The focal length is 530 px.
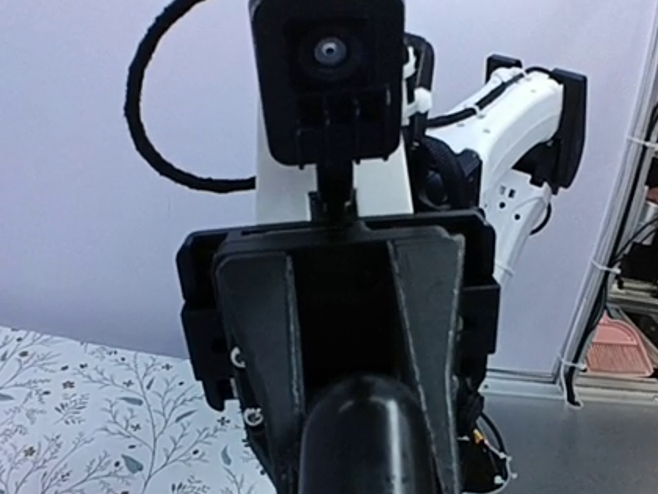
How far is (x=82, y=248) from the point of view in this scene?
71.9 cm

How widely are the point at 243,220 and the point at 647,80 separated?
0.56 meters

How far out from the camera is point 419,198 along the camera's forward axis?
27.2 centimetres

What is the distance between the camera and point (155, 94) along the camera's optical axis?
2.110 feet

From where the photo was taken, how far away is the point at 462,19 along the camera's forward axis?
0.60 meters

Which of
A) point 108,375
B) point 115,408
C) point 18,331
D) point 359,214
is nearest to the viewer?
point 359,214

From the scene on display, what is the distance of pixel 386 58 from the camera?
12.2cm

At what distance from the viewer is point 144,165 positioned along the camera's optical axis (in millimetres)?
676

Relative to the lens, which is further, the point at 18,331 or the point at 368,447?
the point at 18,331

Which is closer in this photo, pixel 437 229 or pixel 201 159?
pixel 437 229

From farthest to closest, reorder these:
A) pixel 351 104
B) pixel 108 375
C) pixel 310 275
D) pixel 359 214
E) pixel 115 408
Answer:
pixel 108 375 → pixel 115 408 → pixel 359 214 → pixel 310 275 → pixel 351 104

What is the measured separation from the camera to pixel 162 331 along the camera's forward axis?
75.4 cm

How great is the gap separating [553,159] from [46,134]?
0.64 metres

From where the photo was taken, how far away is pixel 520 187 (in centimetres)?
46.4

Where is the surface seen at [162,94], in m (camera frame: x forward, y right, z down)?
(0.643, -0.213, -0.194)

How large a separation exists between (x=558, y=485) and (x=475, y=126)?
0.43 m

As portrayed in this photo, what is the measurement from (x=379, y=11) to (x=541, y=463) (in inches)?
23.83

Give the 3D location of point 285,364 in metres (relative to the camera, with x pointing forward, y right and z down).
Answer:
(0.120, -0.010, 0.027)

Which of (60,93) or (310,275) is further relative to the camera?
(60,93)

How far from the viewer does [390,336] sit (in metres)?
0.13

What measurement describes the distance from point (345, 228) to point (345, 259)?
0.01 meters

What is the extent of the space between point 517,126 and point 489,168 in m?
0.06

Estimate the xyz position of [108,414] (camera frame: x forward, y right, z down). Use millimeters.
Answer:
(571, -261, 191)
